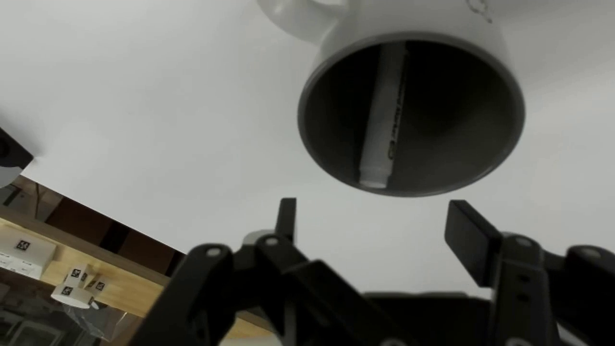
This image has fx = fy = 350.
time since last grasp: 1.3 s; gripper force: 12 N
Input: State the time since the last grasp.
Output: 1.3 s
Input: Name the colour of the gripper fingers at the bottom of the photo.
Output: Black
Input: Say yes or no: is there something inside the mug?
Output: Yes, there is a pen-like object inside the mug.
Input: the depth at the spot at pixel 228,180 (mm)?
Output: 424
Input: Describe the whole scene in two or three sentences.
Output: A mug lies on its side on a white surface with a marker-like pen inside it, its opening facing a pair of black gripper fingers. Beyond the edge of the surface, at the lower left, there is a wooden beam with small white objects on it and some clutter.
